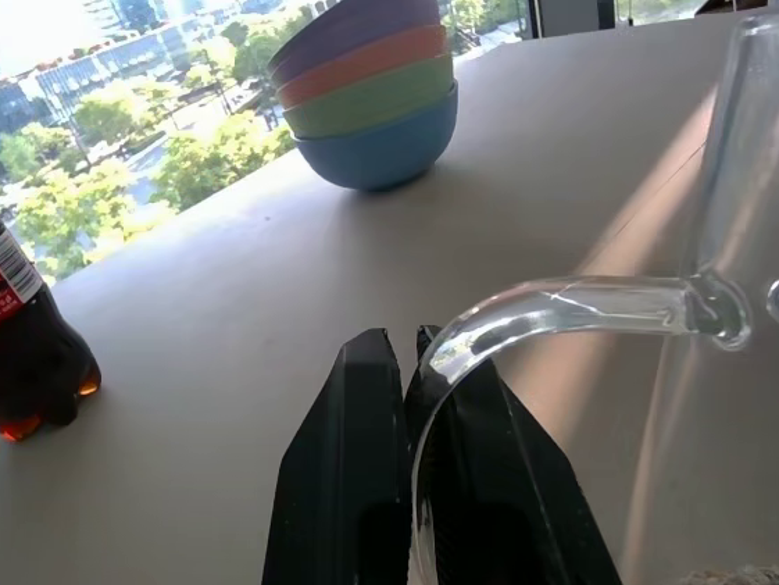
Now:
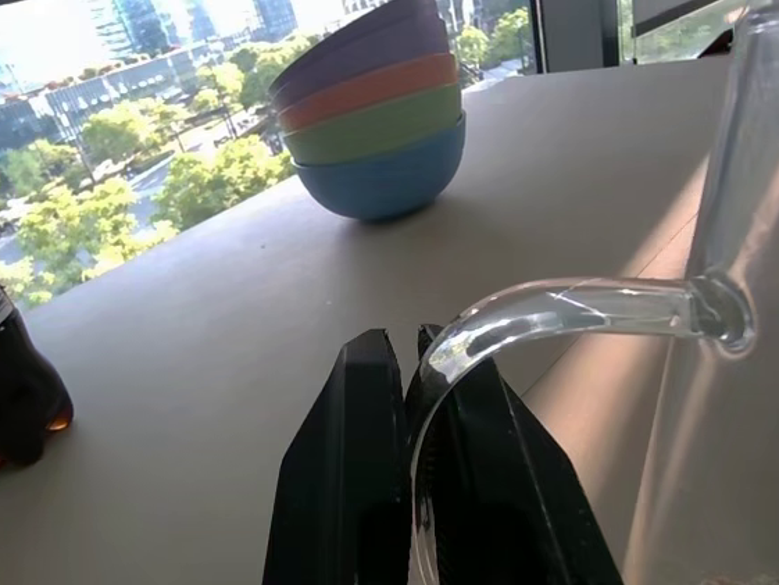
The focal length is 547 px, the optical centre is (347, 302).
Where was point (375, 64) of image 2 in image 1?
[370, 38]
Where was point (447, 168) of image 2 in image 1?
[442, 137]
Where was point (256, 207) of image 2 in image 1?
[258, 182]
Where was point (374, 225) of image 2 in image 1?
[373, 195]
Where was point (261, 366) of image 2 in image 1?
[274, 328]
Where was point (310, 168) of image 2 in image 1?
[309, 142]
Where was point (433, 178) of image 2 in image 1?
[429, 147]
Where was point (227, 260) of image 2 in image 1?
[233, 233]
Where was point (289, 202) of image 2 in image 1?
[290, 175]
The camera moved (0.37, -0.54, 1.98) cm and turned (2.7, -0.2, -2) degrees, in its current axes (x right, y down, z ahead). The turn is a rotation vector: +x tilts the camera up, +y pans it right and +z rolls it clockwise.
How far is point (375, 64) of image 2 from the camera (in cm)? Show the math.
Same point in image 1: (370, 38)
Lens distortion: small
With the camera's turn undone = (370, 38) rotated by (-2.7, 0.2, 2) degrees = (380, 70)
Parallax in y = 70 - 64 = 6 px, too small to triangulate
Estimated depth ≈ 32.0 cm
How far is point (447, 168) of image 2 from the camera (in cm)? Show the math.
Same point in image 1: (442, 137)
Lens distortion: small
With the camera's turn undone = (442, 137) rotated by (-2.7, 0.2, 2) degrees = (448, 168)
Parallax in x = 448 - 447 = 1 px, too small to triangulate
Estimated depth ≈ 36.9 cm
